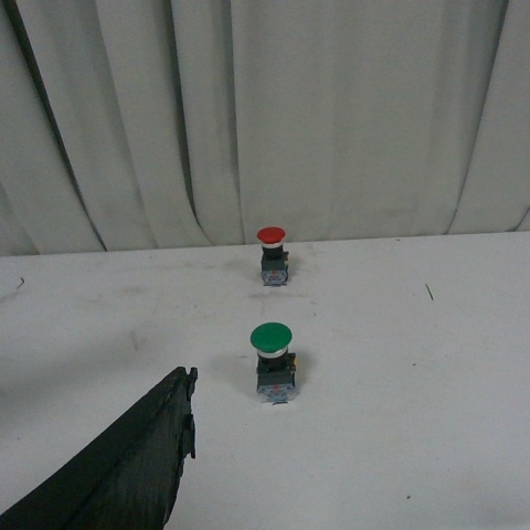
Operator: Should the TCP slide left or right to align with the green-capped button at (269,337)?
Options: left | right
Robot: left
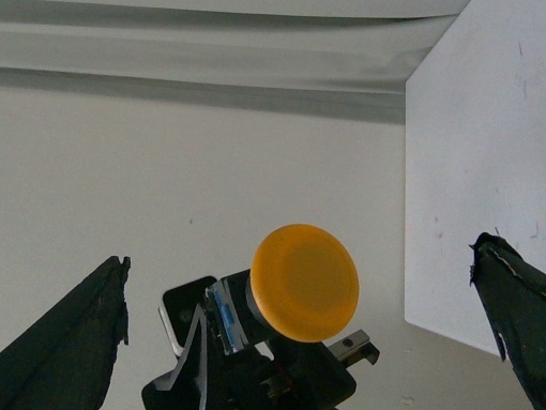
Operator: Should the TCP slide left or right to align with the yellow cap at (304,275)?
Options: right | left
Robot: right
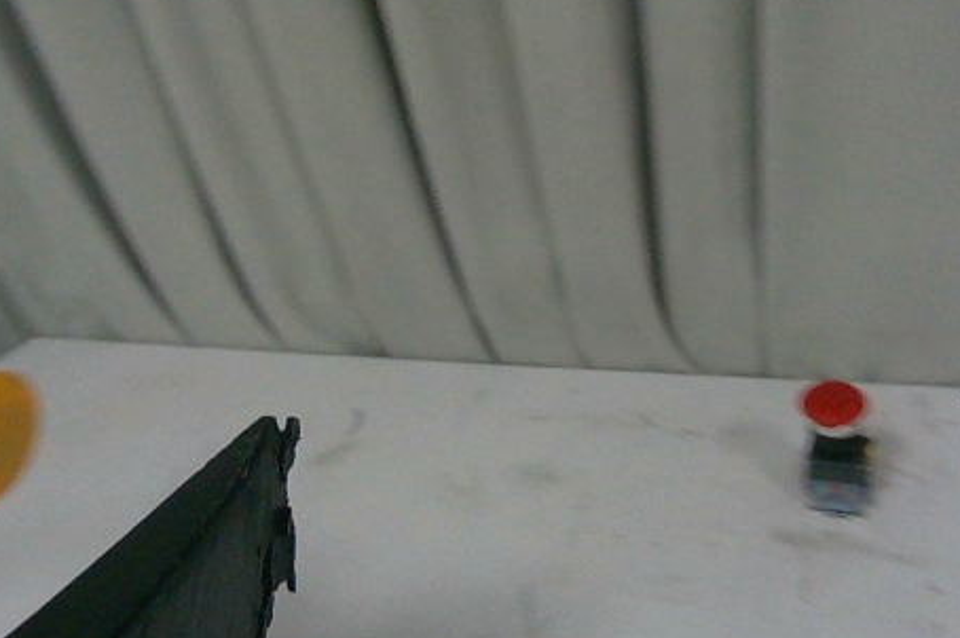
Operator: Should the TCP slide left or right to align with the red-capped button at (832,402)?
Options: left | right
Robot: right
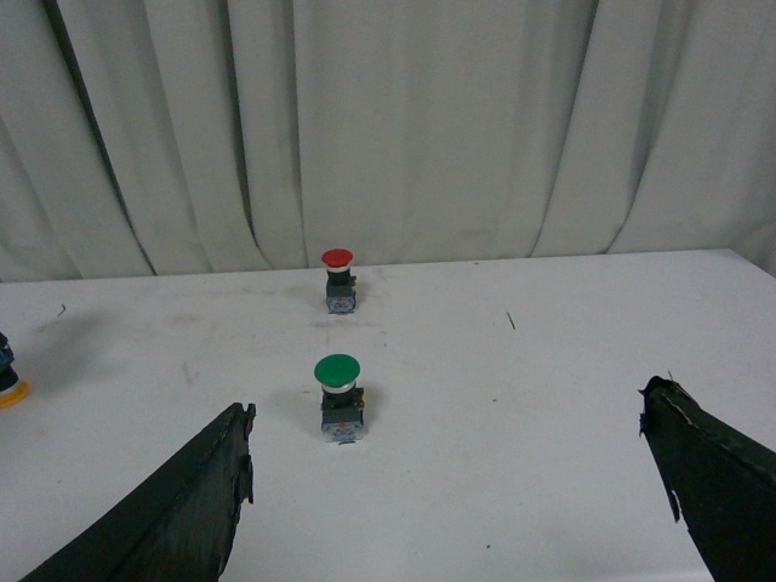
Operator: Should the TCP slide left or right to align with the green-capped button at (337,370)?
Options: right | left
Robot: left
